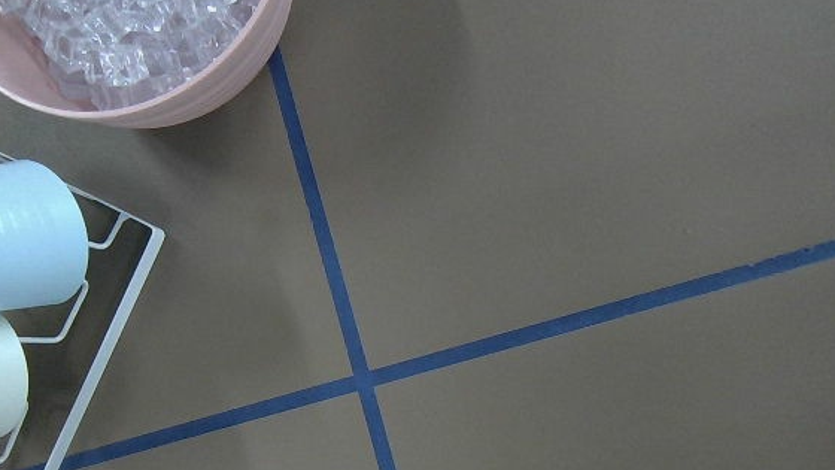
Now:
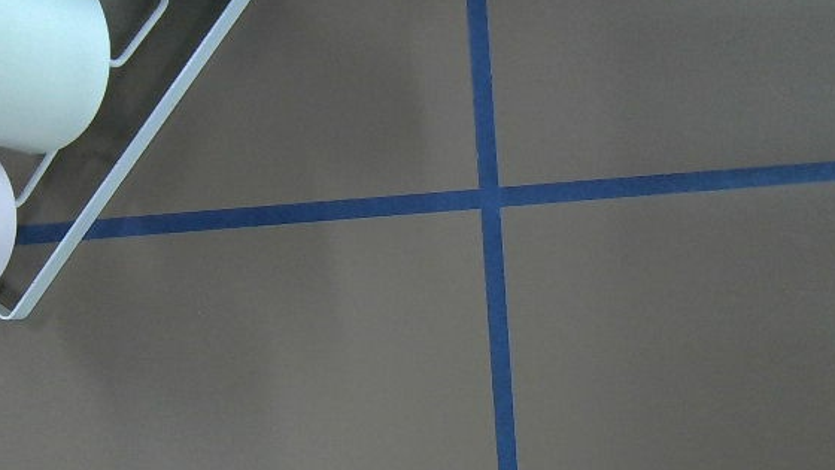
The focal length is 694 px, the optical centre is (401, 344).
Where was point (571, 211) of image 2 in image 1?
[431, 378]
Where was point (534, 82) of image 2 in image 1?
[380, 282]
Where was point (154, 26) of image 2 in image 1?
[85, 301]
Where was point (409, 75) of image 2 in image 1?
[281, 297]
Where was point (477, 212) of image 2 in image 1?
[356, 394]
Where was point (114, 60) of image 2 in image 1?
[54, 339]
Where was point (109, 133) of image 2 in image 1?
[65, 388]
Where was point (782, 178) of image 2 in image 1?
[602, 316]
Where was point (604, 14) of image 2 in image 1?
[424, 217]
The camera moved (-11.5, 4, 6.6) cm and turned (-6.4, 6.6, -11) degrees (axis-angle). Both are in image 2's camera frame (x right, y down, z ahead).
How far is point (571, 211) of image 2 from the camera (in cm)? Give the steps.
In image 1: (431, 378)
Lens distortion: small
Corrected for the turn = (431, 378) rotated by (6.4, -6.6, 11) degrees = (352, 298)
Parallax in x = 352 - 571 = -219 px
Pixels from centre = 352 - 401 = -49 px
Depth = (focal length * move right - pixels from centre * move ahead) / parallax = (694 * (-11.5) - (-49) * 6.6) / (-219) = (-7981 - (-323.4)) / (-219) = -7657.6 / (-219) = 35.0 cm
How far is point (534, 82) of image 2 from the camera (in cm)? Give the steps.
In image 1: (380, 282)
Lens distortion: small
Corrected for the turn = (380, 282) rotated by (6.4, -6.6, 11) degrees = (319, 191)
Parallax in x = 319 - 534 = -215 px
Pixels from centre = 319 - 401 = -82 px
Depth = (focal length * move right - pixels from centre * move ahead) / parallax = (694 * (-11.5) - (-82) * 6.6) / (-215) = (-7981 - (-541.2)) / (-215) = -7439.8 / (-215) = 34.6 cm
